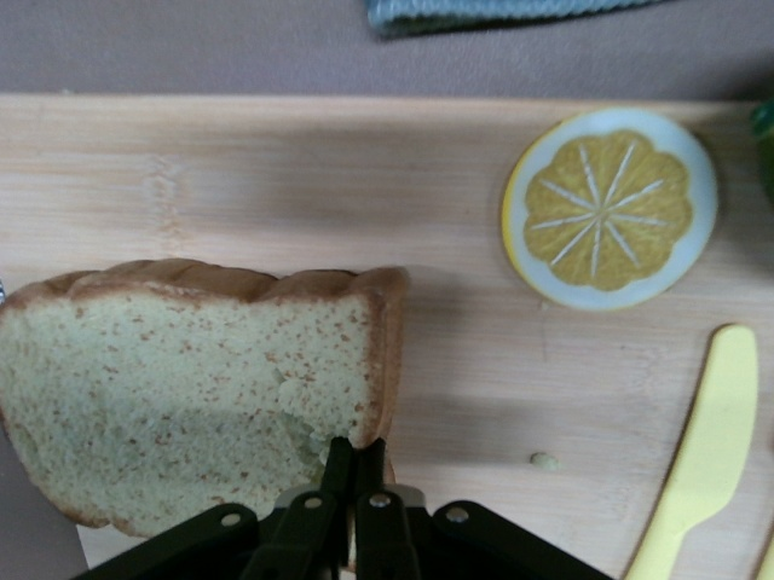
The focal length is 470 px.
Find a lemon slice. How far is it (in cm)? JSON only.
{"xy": [611, 202], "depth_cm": 13.2}
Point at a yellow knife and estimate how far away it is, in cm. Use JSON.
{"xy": [710, 458], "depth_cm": 16.0}
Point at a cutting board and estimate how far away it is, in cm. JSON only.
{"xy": [281, 186], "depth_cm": 14.4}
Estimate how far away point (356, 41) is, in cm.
13.6
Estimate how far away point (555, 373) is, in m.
0.156
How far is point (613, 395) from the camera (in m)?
0.157
